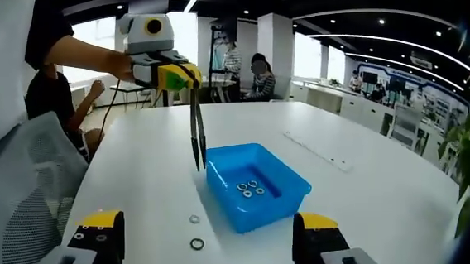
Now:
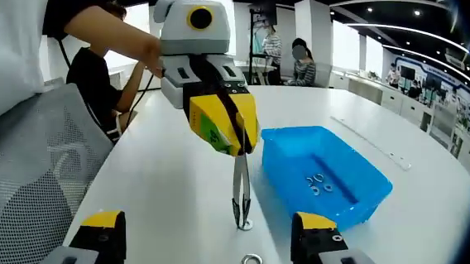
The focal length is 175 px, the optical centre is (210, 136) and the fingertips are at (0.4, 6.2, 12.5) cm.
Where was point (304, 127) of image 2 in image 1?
[240, 145]
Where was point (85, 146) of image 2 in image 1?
[57, 164]
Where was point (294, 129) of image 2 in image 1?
[232, 147]
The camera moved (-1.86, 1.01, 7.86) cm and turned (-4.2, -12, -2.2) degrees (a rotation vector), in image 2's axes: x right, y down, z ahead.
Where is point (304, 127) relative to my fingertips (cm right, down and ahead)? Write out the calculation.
Same point in image 1: (240, 145)
Lens distortion: too large to triangulate
Estimated depth ≈ 24.6 cm
Right of the camera ≈ 14.7 cm
Down from the camera ≈ -1.3 cm
Offset = (right, down, depth) − fingertips = (14.7, -1.3, 24.6) − (0.4, 6.2, 12.5) = (14.3, -7.5, 12.1) cm
Would the fingertips close on that exact spot? no
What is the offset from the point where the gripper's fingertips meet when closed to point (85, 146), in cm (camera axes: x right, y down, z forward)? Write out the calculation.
Same point in image 1: (57, 164)
Lens distortion: too large to triangulate
Estimated depth ≈ 25.8 cm
Right of the camera ≈ -22.6 cm
Down from the camera ≈ 1.8 cm
Offset = (right, down, depth) − fingertips = (-22.6, 1.8, 25.8) − (0.4, 6.2, 12.5) = (-23.0, -4.4, 13.3) cm
Would the fingertips close on that exact spot? no
